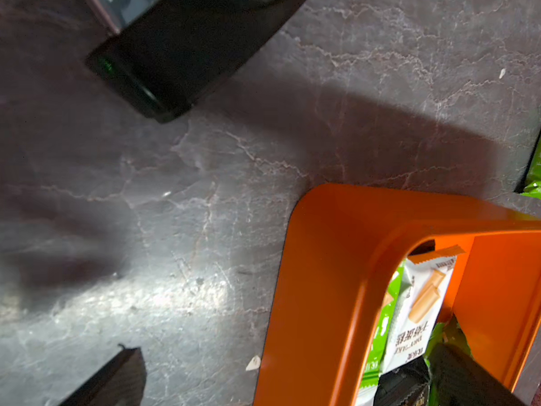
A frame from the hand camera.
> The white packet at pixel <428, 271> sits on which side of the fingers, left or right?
Looks like right.
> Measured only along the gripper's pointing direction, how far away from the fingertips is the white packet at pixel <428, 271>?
Approximately 2.5 inches.
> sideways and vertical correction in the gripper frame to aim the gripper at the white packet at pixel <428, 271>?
You'd move 2.9 inches to the right and 0.9 inches down.
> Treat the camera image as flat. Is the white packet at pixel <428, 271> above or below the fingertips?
The white packet at pixel <428, 271> appears above the fingertips in the camera image.
